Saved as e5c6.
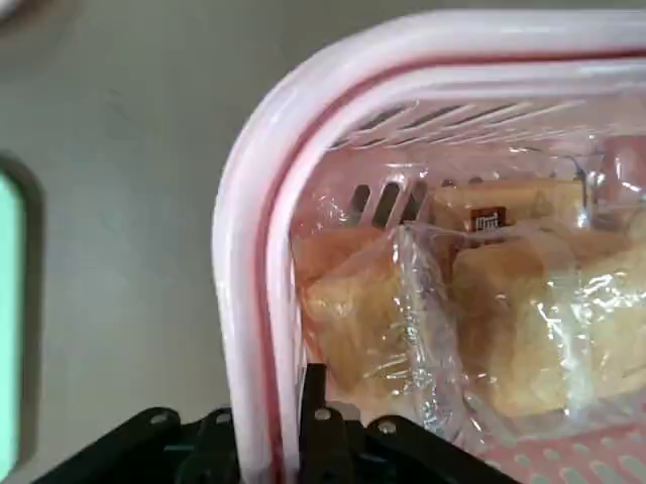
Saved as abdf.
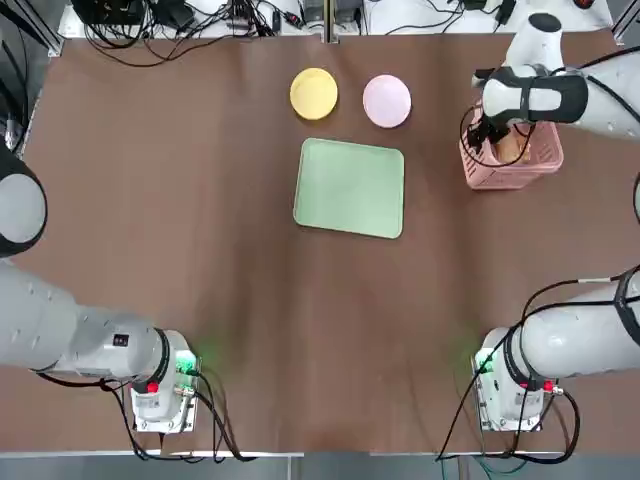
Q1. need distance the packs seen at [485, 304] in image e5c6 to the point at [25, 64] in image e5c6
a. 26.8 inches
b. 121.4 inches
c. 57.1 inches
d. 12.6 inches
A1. d

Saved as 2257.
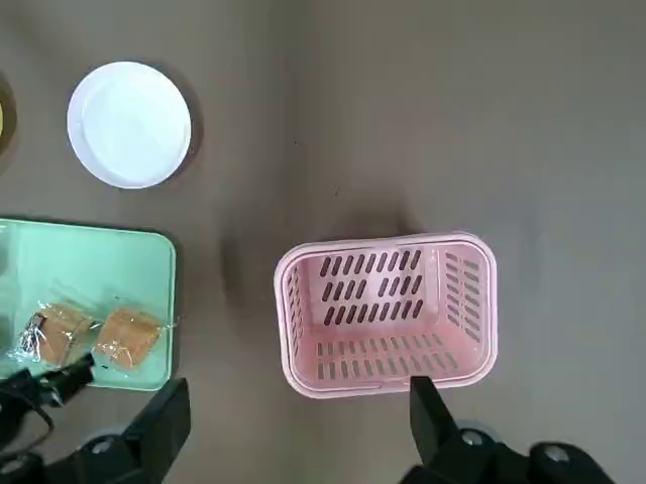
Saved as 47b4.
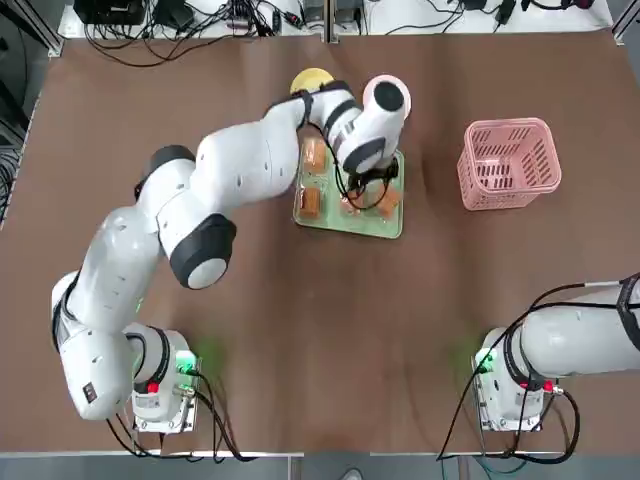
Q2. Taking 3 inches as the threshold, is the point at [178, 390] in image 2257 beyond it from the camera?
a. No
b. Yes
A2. b

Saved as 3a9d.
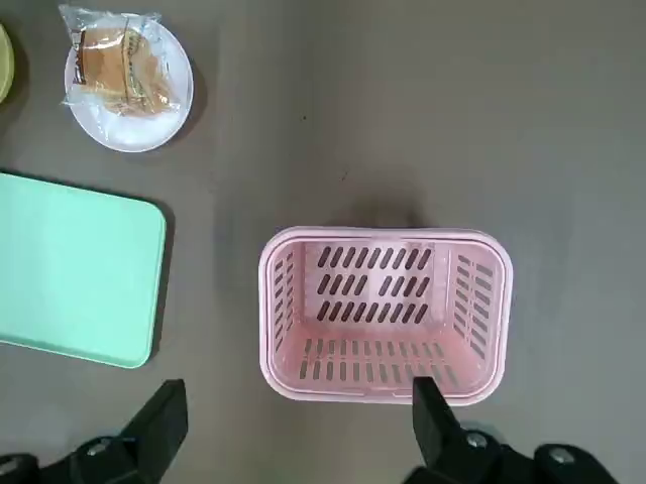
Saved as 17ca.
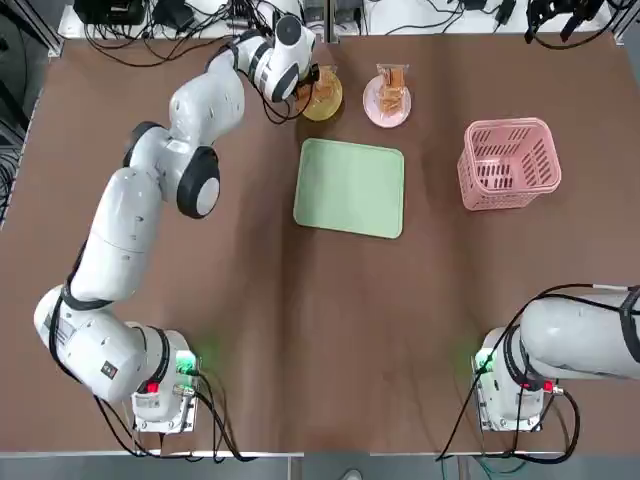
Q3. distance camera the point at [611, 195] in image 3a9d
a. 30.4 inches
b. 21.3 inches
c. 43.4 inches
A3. b

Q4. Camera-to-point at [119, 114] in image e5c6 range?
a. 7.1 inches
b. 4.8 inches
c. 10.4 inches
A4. c

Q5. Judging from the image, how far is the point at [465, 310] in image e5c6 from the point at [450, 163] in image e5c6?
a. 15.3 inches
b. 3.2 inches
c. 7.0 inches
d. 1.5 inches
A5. b

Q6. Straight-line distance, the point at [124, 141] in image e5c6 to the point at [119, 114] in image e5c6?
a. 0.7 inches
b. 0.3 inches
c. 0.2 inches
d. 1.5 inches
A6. a

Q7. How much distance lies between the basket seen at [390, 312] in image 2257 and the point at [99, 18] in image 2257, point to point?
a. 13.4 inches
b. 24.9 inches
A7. b

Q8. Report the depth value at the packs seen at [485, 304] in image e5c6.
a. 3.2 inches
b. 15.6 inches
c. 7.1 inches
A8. c

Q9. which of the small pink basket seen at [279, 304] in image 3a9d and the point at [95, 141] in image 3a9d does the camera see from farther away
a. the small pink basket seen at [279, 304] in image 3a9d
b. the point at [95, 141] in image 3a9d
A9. b

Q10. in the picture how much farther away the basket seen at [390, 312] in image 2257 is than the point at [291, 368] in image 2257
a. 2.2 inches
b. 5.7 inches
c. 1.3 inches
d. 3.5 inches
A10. b

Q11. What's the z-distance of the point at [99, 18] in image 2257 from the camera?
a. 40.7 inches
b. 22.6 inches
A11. b

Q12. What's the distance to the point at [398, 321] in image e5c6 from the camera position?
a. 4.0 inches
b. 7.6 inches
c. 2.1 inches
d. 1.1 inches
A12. b

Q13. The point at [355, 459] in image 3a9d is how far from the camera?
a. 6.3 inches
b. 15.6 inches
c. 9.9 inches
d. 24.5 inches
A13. d

